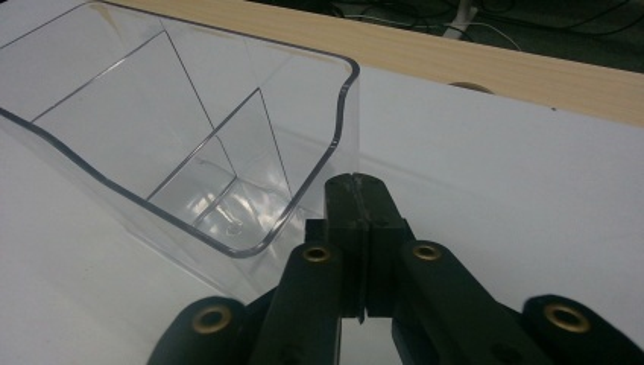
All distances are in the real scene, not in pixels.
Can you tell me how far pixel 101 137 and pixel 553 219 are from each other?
289mm

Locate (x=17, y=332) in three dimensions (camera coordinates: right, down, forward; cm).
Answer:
(-14.7, 7.3, 16.0)

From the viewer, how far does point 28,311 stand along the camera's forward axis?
0.544 feet

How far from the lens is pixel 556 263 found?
0.15m

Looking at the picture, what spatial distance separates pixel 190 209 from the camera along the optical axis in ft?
0.63

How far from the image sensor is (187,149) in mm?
221

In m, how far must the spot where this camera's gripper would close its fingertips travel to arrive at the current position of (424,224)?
0.08

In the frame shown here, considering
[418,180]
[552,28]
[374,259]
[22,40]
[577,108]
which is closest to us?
[374,259]

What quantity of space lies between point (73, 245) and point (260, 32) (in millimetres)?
258

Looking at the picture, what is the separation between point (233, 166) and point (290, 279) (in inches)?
6.09

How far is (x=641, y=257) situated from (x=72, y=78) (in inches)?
16.39

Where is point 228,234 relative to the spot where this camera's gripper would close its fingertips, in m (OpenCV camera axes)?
(-0.060, 0.021, 0.072)

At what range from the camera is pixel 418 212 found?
0.18 metres

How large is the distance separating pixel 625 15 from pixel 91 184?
6.101 feet

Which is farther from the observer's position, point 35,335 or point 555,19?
point 555,19

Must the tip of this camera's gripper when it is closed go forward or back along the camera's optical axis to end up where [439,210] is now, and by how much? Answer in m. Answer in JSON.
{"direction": "forward", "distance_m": 0.064}

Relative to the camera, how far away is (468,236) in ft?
0.54

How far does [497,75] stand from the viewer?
265mm

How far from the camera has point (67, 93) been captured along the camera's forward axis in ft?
0.92

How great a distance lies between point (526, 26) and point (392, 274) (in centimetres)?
164.1

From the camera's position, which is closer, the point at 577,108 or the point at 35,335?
the point at 35,335

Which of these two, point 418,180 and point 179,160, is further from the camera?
point 179,160

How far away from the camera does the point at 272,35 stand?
33.4cm

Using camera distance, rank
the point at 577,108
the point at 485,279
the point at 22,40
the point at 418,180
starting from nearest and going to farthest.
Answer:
the point at 485,279, the point at 418,180, the point at 577,108, the point at 22,40

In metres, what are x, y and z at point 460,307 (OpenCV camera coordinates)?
(0.024, 0.021, 0.056)

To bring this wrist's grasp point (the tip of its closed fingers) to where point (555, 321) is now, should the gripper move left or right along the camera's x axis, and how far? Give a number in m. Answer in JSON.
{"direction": "right", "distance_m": 0.031}

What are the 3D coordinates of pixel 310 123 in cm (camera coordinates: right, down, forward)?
(-0.7, -3.9, 22.1)
